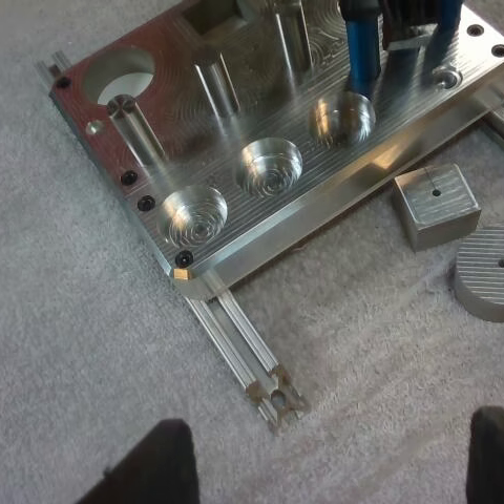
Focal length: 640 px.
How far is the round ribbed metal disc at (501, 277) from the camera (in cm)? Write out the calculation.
Actual span ≈ 5.4 cm
Endpoints: (501, 227), (501, 321)
Apparent span = 321 - 227 = 94 px
Depth = focal length * actual span / apparent span = 640 * 5.4 / 94 = 36.8 cm
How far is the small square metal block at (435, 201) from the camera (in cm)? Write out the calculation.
Actual span ≈ 4.7 cm
Endpoints: (424, 168), (450, 241)
Apparent span = sqrt((450 - 424)^2 + (241 - 168)^2) = 77 px
Depth = focal length * actual span / apparent span = 640 * 4.7 / 77 = 39.1 cm
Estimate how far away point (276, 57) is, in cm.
40.5
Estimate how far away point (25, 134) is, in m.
0.48
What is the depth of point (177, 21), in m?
0.43
